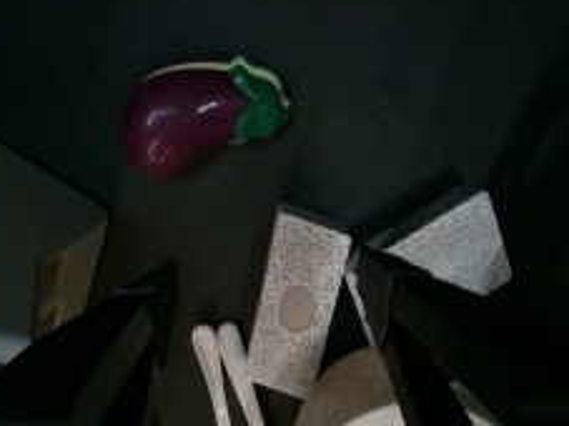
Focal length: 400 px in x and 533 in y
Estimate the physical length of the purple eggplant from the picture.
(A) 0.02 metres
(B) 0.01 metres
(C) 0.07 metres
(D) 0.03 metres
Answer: C
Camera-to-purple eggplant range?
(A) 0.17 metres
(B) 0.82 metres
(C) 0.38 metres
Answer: A
